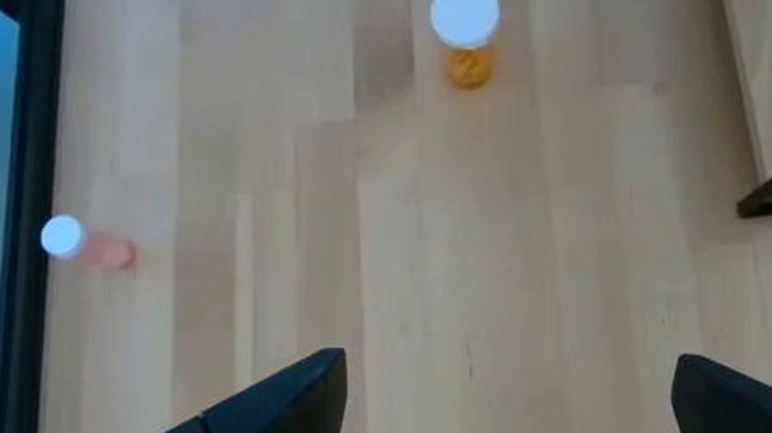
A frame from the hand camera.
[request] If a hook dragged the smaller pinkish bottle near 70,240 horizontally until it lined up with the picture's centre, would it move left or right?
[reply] right
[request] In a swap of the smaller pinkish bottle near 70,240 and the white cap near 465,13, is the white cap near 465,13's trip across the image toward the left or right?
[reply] left
